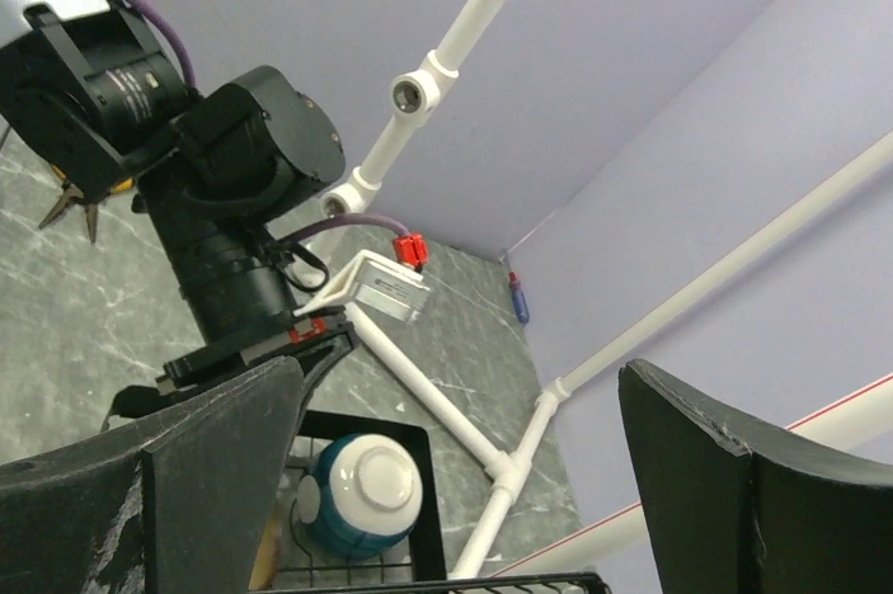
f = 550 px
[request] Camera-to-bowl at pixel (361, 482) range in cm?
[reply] 47.8 cm
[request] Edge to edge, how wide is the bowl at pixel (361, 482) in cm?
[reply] 10.9 cm
